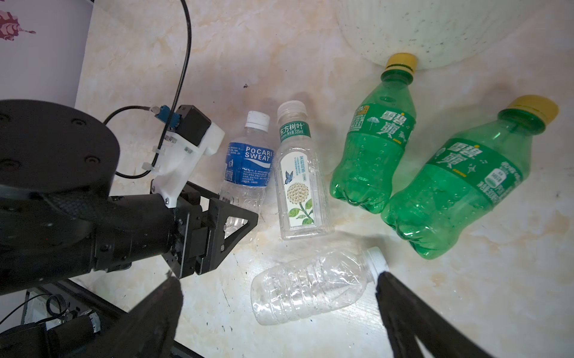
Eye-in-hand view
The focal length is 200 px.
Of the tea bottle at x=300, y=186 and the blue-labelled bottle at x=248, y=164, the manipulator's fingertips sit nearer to the tea bottle.
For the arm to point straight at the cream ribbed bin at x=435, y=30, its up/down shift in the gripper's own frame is 111mm up.
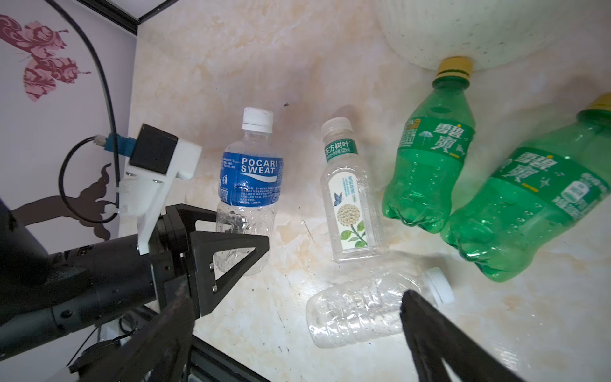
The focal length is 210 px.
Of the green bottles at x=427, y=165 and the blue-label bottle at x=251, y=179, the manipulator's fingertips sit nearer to the blue-label bottle.
